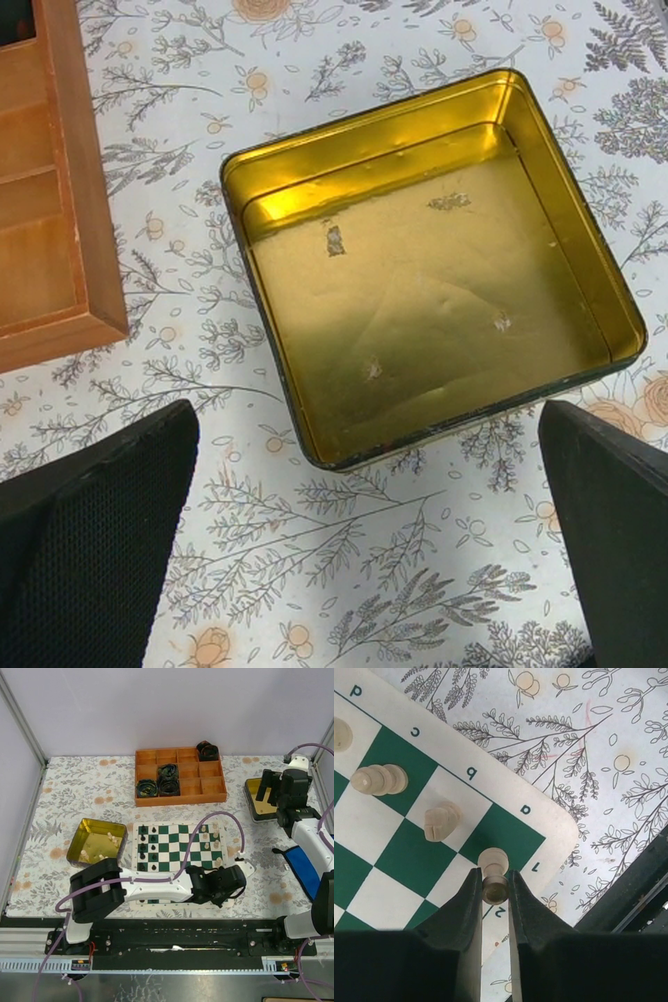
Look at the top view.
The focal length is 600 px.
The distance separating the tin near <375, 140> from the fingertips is 23.1 centimetres.
